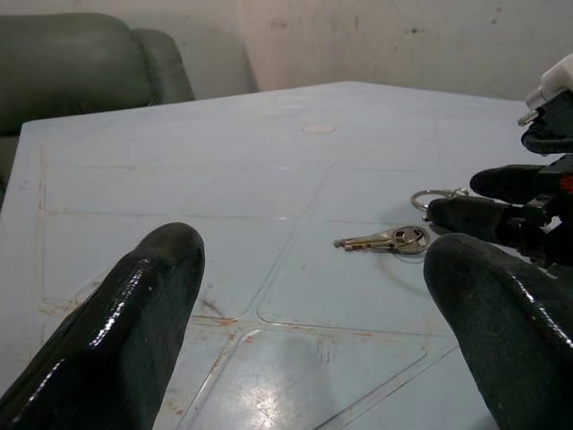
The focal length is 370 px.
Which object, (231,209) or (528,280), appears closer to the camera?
(528,280)

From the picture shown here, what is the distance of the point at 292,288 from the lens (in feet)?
0.699

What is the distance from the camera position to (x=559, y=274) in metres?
0.202

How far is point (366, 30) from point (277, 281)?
1100mm

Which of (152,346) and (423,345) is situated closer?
(152,346)

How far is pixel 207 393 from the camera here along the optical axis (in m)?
0.154

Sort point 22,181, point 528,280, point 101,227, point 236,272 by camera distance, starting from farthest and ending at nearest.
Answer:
1. point 22,181
2. point 101,227
3. point 236,272
4. point 528,280

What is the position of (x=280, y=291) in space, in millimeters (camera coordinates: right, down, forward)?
(-6, 45, 211)

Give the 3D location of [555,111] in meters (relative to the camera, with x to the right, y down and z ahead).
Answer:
(0.136, -0.053, 0.188)

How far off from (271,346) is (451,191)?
0.212 meters

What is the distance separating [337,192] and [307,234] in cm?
7.8

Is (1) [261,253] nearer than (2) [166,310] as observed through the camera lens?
No

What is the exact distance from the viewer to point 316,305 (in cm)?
19.9

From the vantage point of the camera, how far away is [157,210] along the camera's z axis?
319mm

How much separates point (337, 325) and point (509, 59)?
35.42 inches

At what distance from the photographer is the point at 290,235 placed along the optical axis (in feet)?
0.875

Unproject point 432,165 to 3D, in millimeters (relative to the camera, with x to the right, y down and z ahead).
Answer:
(144, -49, 372)

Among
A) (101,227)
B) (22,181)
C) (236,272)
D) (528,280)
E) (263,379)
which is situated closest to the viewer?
(528,280)

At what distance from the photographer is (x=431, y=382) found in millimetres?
152

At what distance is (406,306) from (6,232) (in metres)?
0.308

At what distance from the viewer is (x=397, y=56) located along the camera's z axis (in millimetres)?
1042

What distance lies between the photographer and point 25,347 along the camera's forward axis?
0.182m

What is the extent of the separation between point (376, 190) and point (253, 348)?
0.198m
